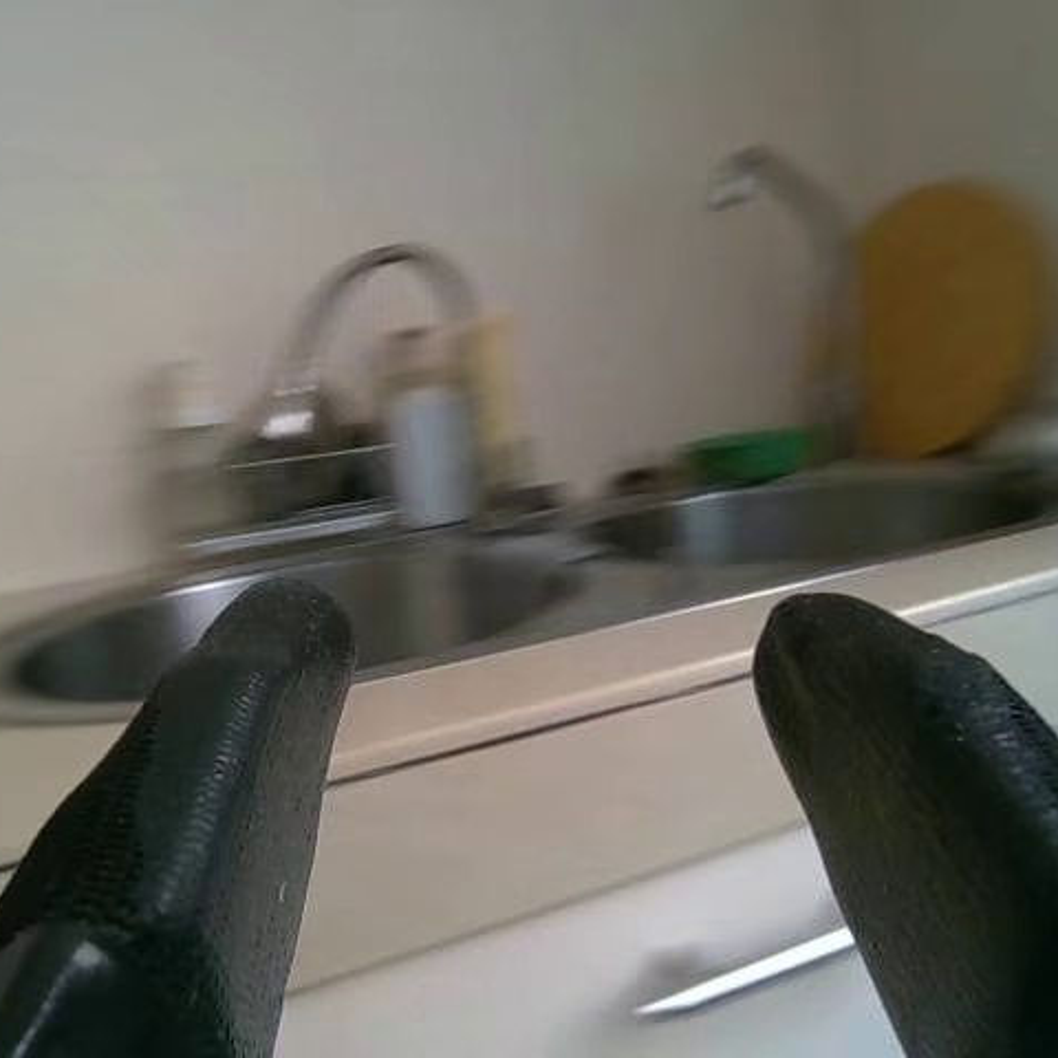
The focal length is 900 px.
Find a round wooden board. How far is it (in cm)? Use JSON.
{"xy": [959, 281], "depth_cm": 88.0}
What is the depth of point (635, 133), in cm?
93.9
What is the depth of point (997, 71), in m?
0.845
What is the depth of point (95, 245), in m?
0.798
